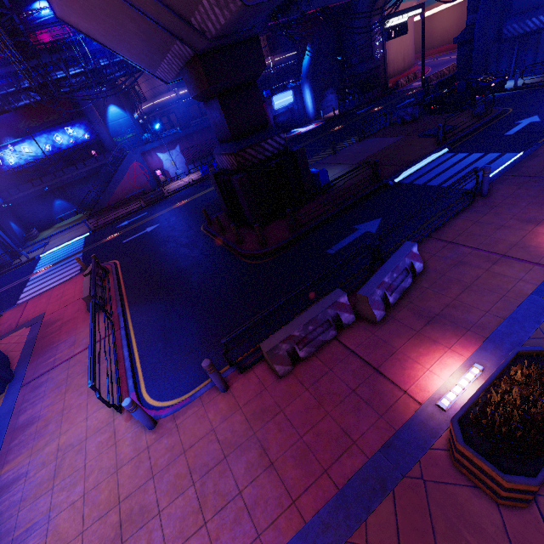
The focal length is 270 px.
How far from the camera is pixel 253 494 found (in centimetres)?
474

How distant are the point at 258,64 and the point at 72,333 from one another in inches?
546

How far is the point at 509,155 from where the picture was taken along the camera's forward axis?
12266 millimetres

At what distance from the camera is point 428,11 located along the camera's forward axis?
61.3 m

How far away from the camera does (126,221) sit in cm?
2508

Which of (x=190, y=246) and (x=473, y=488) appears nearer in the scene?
(x=473, y=488)

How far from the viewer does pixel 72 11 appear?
11062 mm

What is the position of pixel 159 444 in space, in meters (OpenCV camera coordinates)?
(-2.50, 3.83, 6.03)

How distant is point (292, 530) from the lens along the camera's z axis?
4.20 metres

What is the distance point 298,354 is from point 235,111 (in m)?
11.3

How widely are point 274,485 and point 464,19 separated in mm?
83547

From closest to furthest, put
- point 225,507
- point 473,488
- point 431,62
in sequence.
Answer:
point 473,488
point 225,507
point 431,62

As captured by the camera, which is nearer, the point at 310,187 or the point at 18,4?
the point at 310,187

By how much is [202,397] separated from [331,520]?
3.72 metres

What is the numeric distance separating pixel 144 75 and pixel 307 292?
3983 cm

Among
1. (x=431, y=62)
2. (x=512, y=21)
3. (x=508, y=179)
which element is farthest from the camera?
(x=431, y=62)

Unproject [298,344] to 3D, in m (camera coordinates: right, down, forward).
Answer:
(0.64, 1.73, 6.48)

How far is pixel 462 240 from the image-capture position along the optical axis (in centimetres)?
835

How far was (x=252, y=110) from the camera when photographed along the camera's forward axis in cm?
1287

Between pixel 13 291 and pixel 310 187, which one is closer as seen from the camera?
pixel 310 187

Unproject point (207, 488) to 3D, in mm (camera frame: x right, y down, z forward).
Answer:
(-1188, 4005, 5035)

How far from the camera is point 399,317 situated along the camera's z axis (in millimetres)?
6785

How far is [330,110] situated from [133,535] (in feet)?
150
